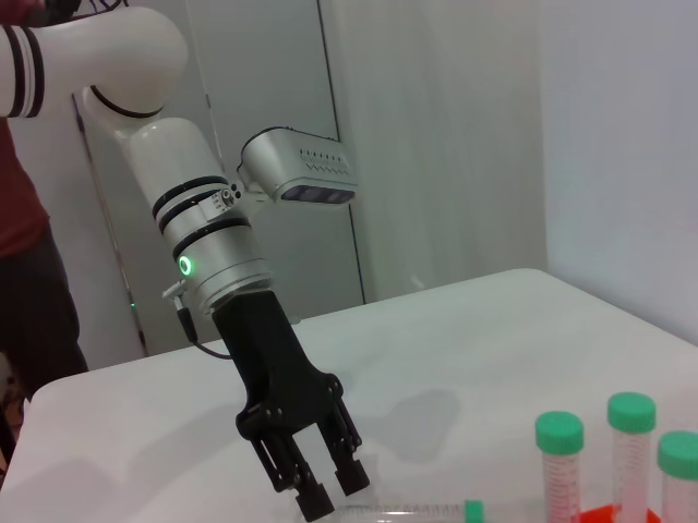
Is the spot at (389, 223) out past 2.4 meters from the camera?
Nope.
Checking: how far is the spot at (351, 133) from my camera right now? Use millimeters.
1951 millimeters.
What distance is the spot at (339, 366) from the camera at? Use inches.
26.7 inches.
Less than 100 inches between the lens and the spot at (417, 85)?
Yep.
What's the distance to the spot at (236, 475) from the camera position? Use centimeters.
52.0 centimeters.
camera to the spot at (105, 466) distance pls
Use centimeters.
55.4 centimeters.
